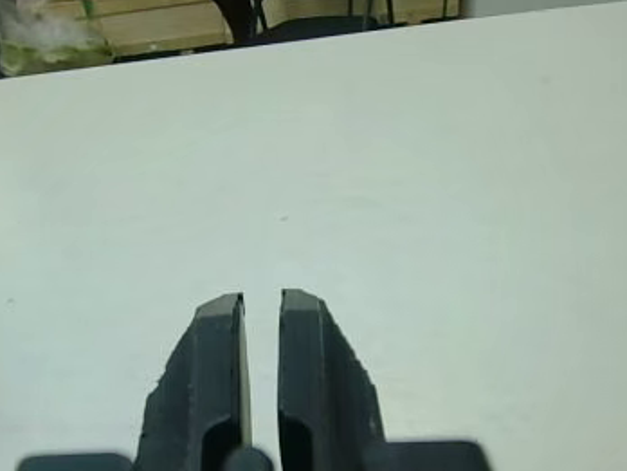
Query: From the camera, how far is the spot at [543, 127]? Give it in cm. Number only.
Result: 36.6
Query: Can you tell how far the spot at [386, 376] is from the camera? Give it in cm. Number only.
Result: 18.5
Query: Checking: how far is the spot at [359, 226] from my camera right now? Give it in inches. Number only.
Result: 10.9
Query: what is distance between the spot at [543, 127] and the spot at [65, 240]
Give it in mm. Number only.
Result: 298
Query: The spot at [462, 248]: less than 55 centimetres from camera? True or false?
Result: True
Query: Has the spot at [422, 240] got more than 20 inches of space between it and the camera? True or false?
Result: False
